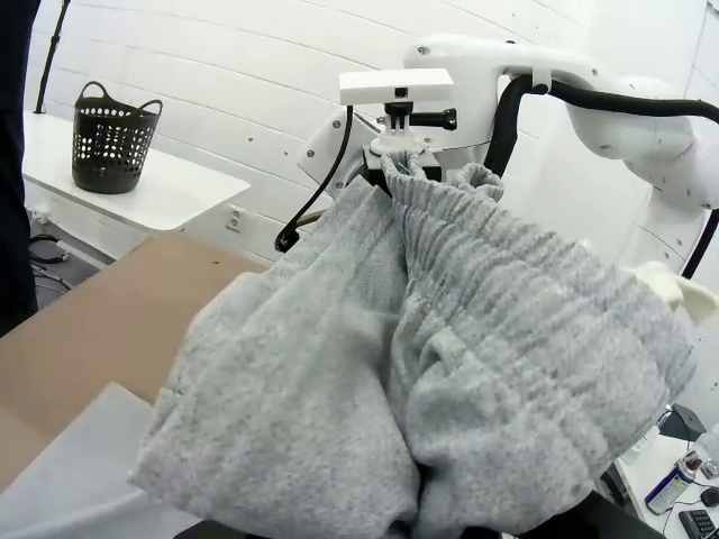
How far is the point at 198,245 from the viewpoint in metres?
0.776

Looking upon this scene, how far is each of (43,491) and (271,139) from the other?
5.032ft

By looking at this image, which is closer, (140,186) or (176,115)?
(140,186)

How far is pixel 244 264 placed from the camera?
2.558ft

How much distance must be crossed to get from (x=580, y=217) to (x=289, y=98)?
4.368 feet

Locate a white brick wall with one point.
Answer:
(225, 125)

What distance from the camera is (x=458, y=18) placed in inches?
54.14

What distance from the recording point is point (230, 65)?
4.849ft

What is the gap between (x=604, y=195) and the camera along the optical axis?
1528 millimetres

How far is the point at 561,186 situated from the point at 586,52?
2.057 feet

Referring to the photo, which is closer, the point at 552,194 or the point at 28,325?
the point at 28,325

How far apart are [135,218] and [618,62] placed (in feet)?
6.281

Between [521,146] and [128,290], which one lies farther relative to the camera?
[521,146]

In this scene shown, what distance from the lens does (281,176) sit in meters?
1.634

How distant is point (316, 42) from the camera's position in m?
1.440

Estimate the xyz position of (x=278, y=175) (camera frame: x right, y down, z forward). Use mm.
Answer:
(-341, -411, 1633)

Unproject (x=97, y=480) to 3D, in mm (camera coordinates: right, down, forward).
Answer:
(-253, 198, 296)

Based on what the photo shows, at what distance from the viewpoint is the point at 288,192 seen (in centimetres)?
165.6
